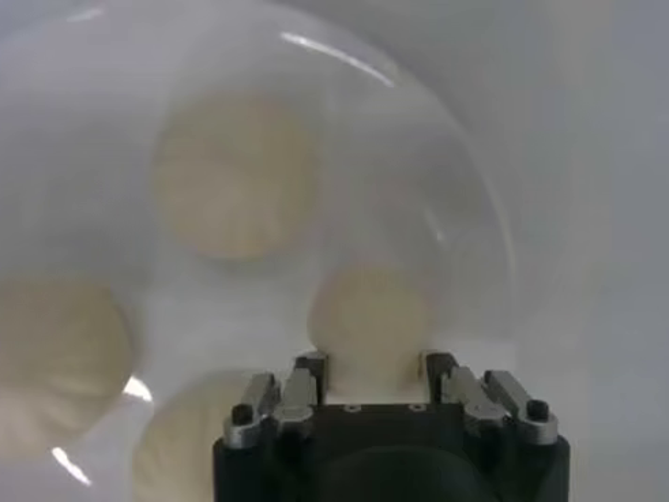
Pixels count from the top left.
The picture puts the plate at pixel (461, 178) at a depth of 24.7cm.
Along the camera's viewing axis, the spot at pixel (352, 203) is 24.5cm out.
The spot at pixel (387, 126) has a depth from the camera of 23.7cm.
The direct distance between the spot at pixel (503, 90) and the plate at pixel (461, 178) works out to 6.1cm.
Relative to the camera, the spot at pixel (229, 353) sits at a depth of 25.7cm.
